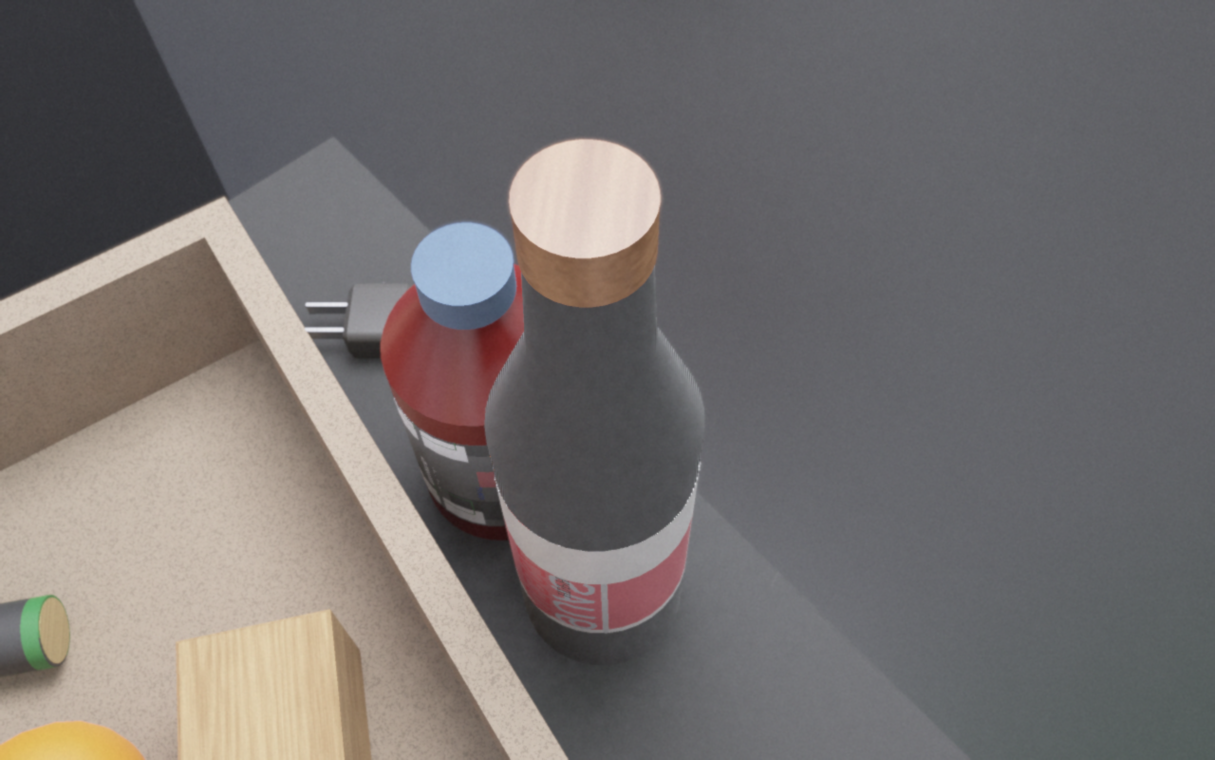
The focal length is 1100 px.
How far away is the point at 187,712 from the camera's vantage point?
1.129ft

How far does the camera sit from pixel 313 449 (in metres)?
0.445

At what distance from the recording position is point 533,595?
1.194 ft

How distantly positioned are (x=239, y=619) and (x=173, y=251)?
13.9 cm

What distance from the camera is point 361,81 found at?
158.1 centimetres

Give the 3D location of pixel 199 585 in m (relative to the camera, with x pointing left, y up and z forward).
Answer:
(0.155, -0.078, 0.417)

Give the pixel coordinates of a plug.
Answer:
(360,317)

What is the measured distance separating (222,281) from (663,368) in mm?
237

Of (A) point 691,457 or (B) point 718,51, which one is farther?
(B) point 718,51

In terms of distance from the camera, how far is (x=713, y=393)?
1318 mm

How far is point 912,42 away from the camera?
1.607 metres

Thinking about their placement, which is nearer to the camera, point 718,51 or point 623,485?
point 623,485

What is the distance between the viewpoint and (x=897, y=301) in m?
1.381

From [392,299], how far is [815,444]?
0.892 metres

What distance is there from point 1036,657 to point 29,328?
1.053m

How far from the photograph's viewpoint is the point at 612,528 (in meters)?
0.290

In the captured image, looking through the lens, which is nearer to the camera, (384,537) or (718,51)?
(384,537)

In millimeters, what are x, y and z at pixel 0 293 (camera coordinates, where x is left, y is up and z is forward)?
(462, 66, 836)
